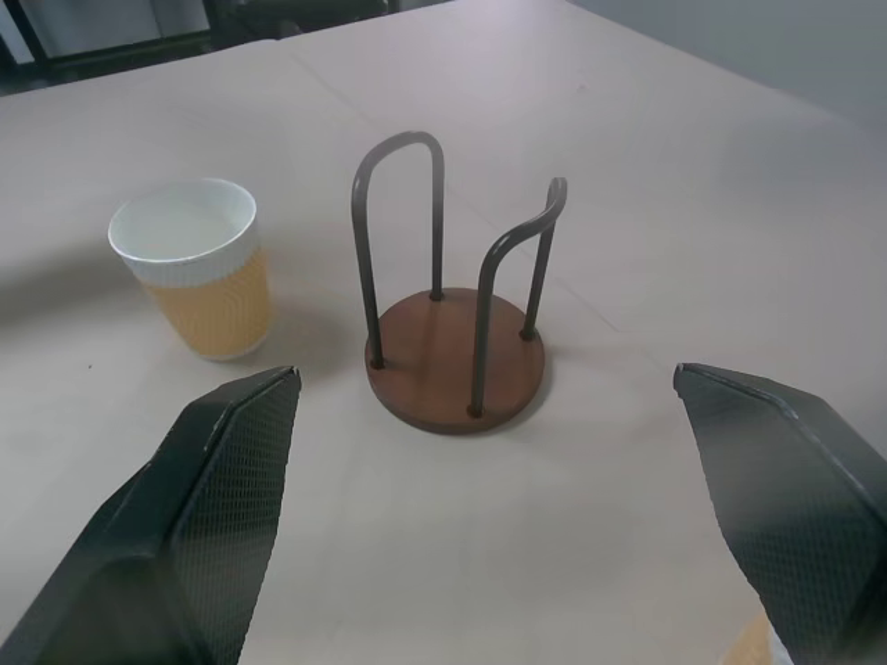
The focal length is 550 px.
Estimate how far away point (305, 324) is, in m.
0.343
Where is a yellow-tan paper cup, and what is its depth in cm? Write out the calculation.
Position in the image: (204, 298)
Endpoints: (176, 183), (202, 355)
Size in pixels = √((202 − 176)² + (355 − 183)²) = 174 px
True size ≈ 9.9 cm
Depth = focal length × true size / size in pixels = 550 × 9.9 / 174 = 31.3 cm
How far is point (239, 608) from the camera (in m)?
0.071
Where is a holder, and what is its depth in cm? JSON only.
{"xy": [445, 388], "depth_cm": 30.2}
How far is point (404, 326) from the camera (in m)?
0.333
